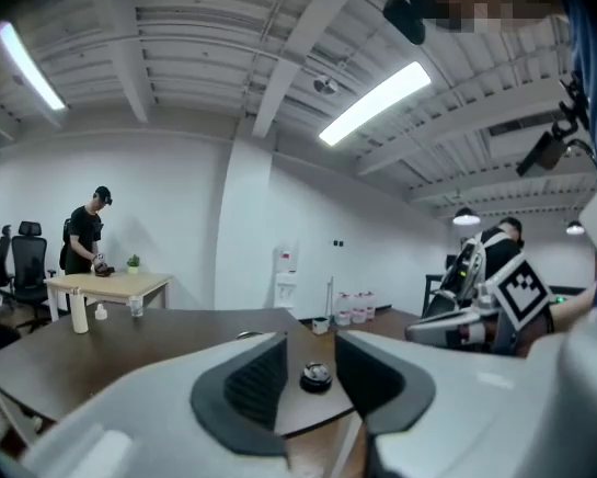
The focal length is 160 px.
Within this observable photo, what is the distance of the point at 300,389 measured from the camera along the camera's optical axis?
32.0 centimetres

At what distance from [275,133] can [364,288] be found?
290.2cm

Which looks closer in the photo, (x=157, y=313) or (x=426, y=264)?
(x=157, y=313)

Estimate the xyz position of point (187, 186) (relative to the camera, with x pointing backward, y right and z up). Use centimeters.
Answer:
(-173.8, -132.2, 64.1)

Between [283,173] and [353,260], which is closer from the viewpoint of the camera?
[283,173]

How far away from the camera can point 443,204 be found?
12.420 feet

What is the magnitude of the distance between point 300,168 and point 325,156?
0.479m

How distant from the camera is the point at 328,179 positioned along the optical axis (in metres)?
2.595

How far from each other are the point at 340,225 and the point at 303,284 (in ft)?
3.699

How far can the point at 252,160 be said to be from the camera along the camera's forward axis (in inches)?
74.75

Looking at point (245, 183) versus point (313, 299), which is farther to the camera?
point (313, 299)

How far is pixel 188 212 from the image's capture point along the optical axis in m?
1.742

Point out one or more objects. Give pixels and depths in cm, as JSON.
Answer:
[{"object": "far-off lid", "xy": [317, 378], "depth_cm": 33.1}]

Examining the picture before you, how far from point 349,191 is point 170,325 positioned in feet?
9.546

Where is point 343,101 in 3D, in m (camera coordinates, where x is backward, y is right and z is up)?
(-1.555, 0.496, 1.580)

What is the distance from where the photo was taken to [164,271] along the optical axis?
1599 millimetres

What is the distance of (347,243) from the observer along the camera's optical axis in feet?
8.886

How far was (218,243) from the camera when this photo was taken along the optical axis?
171.2 cm
